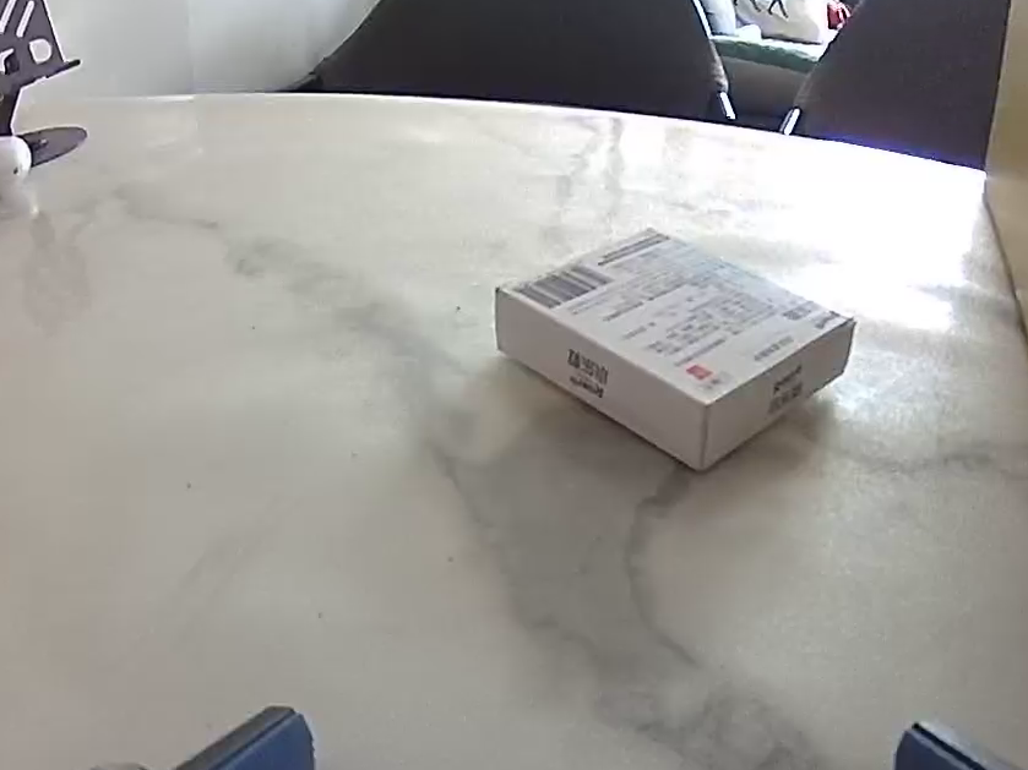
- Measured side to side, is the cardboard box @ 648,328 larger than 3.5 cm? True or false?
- true
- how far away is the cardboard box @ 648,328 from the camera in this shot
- Maybe 9.6 in.
